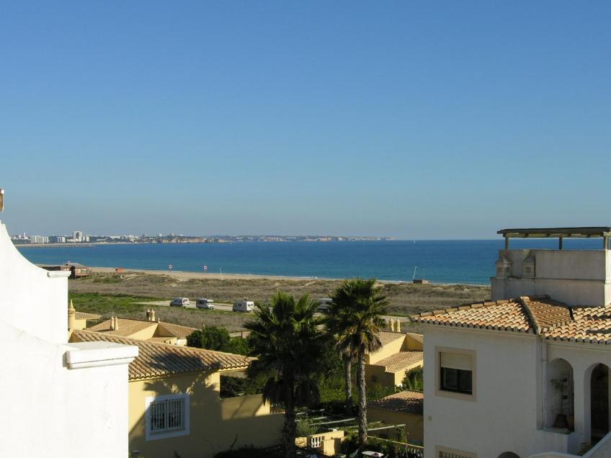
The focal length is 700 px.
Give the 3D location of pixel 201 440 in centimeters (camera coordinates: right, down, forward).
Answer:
(-324, 658, 2196)

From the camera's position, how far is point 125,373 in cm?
655

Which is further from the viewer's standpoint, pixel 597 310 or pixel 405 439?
pixel 405 439

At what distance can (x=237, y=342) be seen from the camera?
129 ft

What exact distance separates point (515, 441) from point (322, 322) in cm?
1005

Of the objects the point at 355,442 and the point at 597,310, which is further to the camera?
the point at 355,442

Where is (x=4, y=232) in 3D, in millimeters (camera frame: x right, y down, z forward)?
(-4353, 59, 10298)

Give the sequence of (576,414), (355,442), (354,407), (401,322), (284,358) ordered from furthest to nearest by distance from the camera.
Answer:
(401,322)
(354,407)
(355,442)
(284,358)
(576,414)

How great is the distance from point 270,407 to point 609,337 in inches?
505

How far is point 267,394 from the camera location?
74.4 ft

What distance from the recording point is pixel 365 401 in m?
27.2

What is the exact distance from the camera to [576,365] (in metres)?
15.8

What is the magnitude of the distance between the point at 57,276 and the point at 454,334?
33.8 feet

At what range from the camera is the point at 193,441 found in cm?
2177

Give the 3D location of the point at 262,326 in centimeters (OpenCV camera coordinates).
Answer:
(-141, 323, 2327)

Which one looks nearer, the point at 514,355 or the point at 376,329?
the point at 514,355

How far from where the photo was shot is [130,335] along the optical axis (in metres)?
41.7

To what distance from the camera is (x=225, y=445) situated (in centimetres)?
2270

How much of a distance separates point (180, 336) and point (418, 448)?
21.8 meters

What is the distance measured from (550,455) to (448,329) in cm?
409

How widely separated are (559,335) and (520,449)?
2956mm

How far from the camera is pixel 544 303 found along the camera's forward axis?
18.3 m

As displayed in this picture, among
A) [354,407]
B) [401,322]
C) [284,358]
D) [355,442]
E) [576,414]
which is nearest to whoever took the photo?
[576,414]
